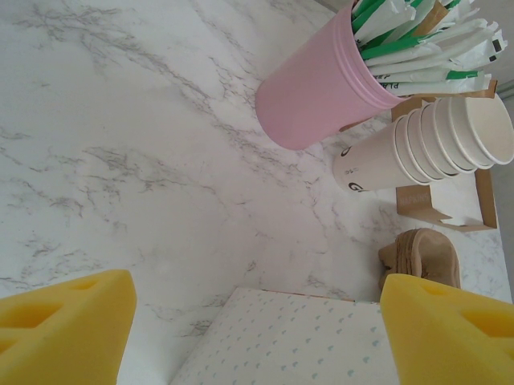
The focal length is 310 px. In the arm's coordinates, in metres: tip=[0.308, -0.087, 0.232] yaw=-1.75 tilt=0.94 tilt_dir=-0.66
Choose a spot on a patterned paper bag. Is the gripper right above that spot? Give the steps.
Patterned paper bag: at (289, 341)
Going straight down, the gripper lands at: (125, 282)
Offset right in the image ≈ 0.082 m
Offset up in the image ≈ -0.035 m
Image right, in the arm's axes = (cos(yaw), sin(yaw)) = (cos(-1.75), sin(-1.75)) = (-0.178, -0.984)
Image up, in the arm's axes = (-sin(yaw), cos(yaw)) = (0.984, -0.178)
Move = offset right × image right + offset up × image up = 0.082 × (-0.178, -0.984) + (-0.035) × (0.984, -0.178) = (-0.049, -0.074) m
New position = tip + move = (0.308, -0.087) + (-0.049, -0.074) = (0.259, -0.161) m
Distance to move = √((-0.049)² + (-0.074)²) = 0.089 m
Lined up (within 0.02 m)? 0.089 ≥ 0.02, so no
